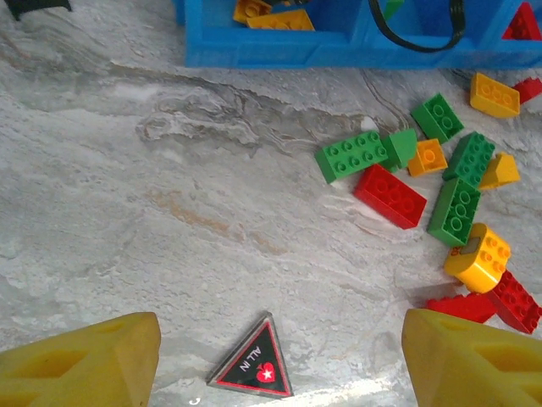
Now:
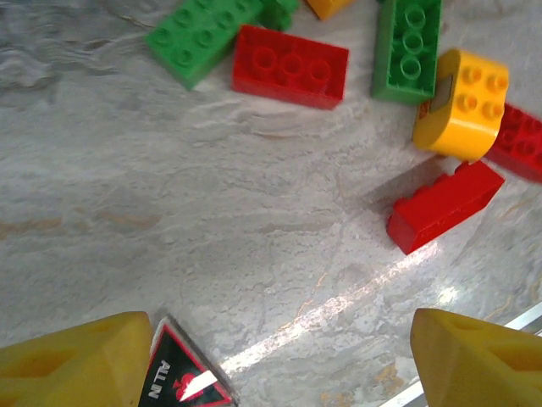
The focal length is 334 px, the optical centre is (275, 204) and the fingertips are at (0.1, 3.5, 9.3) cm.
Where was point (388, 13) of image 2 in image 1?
[450, 190]
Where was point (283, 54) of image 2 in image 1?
[391, 188]
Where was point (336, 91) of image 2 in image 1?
[414, 220]
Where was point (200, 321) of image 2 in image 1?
[285, 330]
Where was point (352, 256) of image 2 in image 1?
[390, 326]
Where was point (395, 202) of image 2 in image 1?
[426, 300]
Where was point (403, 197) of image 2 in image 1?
[433, 299]
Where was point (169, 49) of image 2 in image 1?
[335, 159]
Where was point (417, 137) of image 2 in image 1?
[448, 266]
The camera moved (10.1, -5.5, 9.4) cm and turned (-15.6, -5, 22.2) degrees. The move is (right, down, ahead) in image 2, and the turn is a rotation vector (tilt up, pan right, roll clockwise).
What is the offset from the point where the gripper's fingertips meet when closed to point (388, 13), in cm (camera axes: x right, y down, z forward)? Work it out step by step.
In image 1: (450, 190)
Lens distortion: small
With the camera's turn undone = (450, 190) rotated by (15.6, 5, -22.2) degrees = (465, 12)
Disparity in x = 465 − 388 = 77 px
Pixels from centre = 465 − 275 = 190 px
Depth = (focal length × move right − pixels from centre × move ahead) ÷ disparity = (334 × 10.1 − 190 × 9.4) ÷ 77 = (3373.4 − 1786) ÷ 77 = 1587.4 ÷ 77 = 20.6 cm
Right of the camera ≈ 7.1 cm
Down from the camera ≈ -11.9 cm
From the fingertips = (right, down, depth) − fingertips = (7.1, -11.9, 20.6) − (0.1, 3.5, 9.3) = (7.0, -15.4, 11.3) cm
Is that point where the fingertips would close? no
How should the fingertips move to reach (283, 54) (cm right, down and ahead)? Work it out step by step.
In image 1: (391, 188)
Lens distortion: small
With the camera's turn undone = (391, 188) rotated by (15.6, 5, -22.2) degrees = (399, 39)
Disparity in x = 399 − 283 = 116 px
Pixels from centre = 399 − 275 = 124 px
Depth = (focal length × move right − pixels from centre × move ahead) ÷ disparity = (334 × 10.1 − 124 × 9.4) ÷ 116 = (3373.4 − 1165.6) ÷ 116 = 2207.8 ÷ 116 = 19.0 cm
Right of the camera = (x − centre x) × depth ÷ focal length = (283 − 275) × 19.0 ÷ 334 = 0.5 cm
Down from the camera = (y − centre y) × depth ÷ focal length = (54 − 204) × 19.0 ÷ 334 = -8.5 cm
From the fingertips = (right, down, depth) − fingertips = (0.5, -8.5, 19.0) − (0.1, 3.5, 9.3) = (0.4, -12.0, 9.7) cm
Is that point where the fingertips would close? no
